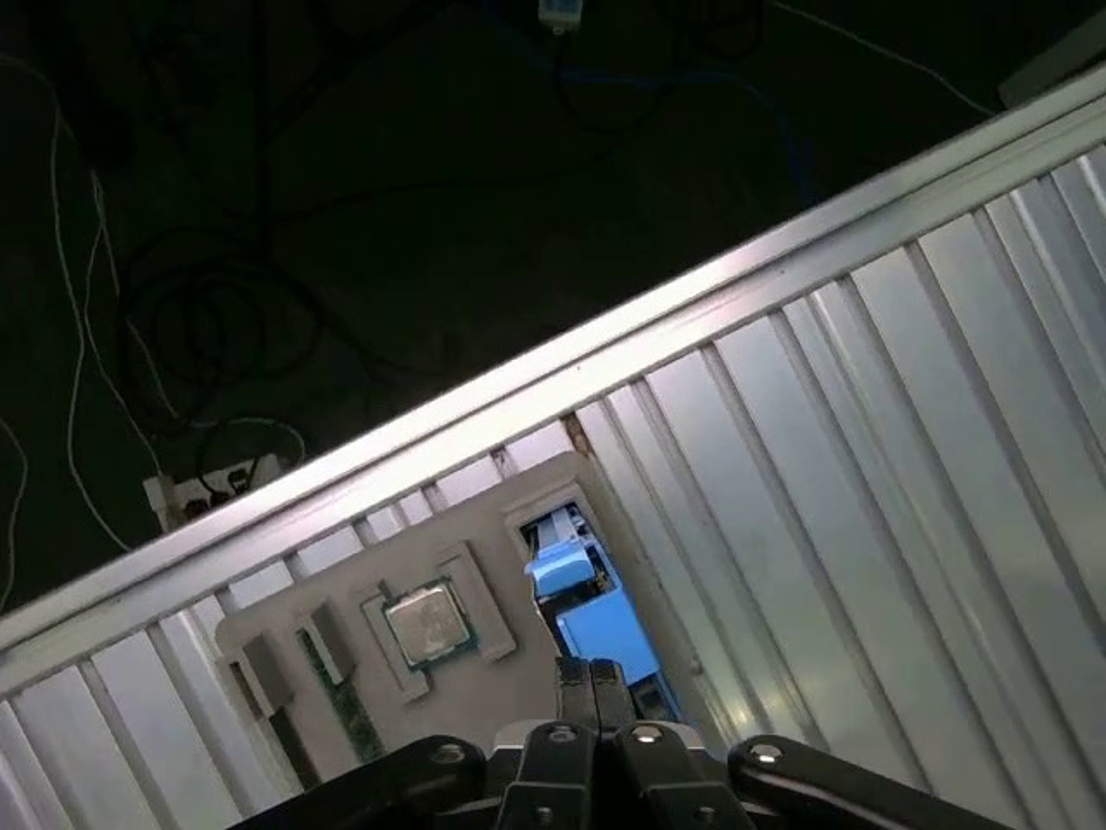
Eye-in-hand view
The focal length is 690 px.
### How much is the width of the processor chip?
roughly 3.3 cm

